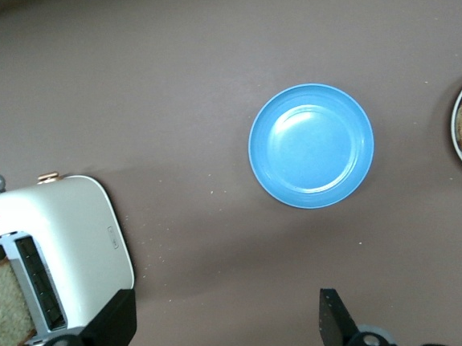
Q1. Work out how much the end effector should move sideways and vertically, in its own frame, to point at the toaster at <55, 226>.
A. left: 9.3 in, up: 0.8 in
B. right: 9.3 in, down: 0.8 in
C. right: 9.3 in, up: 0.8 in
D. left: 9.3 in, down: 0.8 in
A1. D.

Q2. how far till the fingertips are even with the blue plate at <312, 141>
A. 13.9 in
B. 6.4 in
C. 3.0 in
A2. A.

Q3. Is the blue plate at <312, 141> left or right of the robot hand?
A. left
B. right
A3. B.

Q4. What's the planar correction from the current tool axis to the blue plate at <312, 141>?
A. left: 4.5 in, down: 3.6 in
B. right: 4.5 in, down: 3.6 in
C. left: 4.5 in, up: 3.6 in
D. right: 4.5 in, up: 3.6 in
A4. D.

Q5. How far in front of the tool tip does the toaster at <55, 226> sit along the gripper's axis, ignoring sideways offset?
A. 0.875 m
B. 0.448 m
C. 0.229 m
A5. C.

